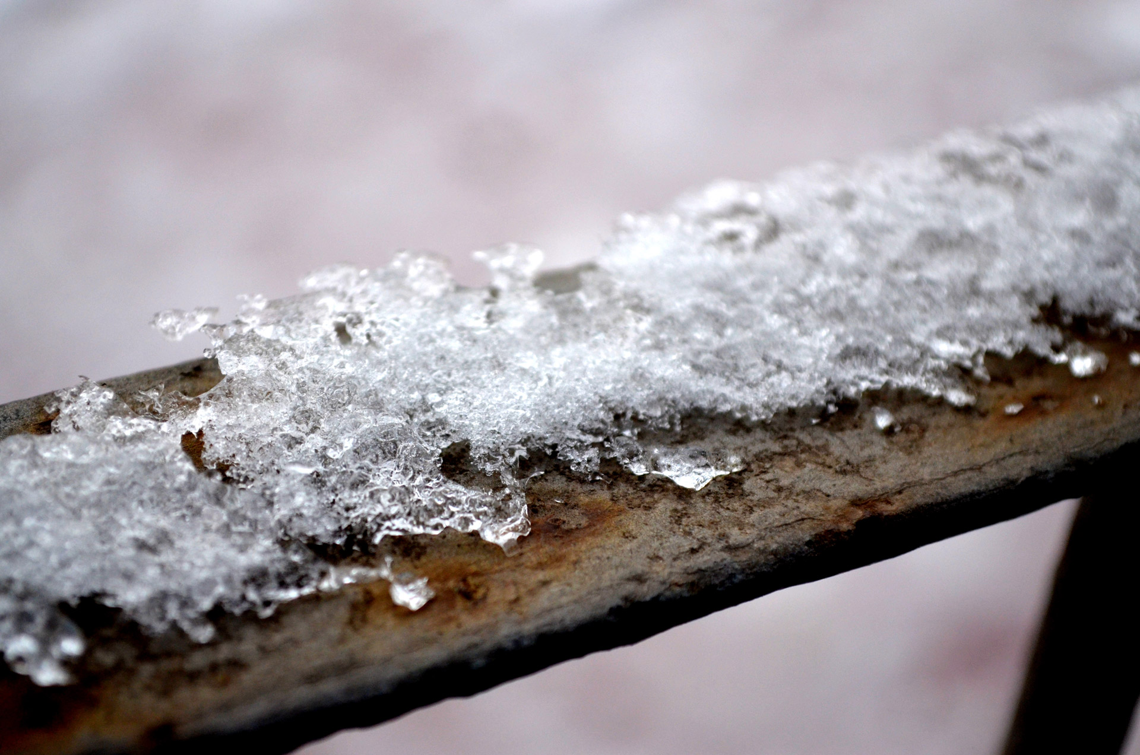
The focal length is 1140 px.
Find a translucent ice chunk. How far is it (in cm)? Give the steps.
Position in the image: (683, 465)
Edges: (624, 462), (743, 468)
Size in the image = sqrt((743 - 624)**2 + (468 - 462)**2) = 119 px
Real size ~ 1.4 cm
Distance = focal length * real size / size in the image = 1140 * 1.4 / 119 = 13.4 cm
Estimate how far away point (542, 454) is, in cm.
13.3
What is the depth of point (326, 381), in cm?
13.6
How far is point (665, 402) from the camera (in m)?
0.140
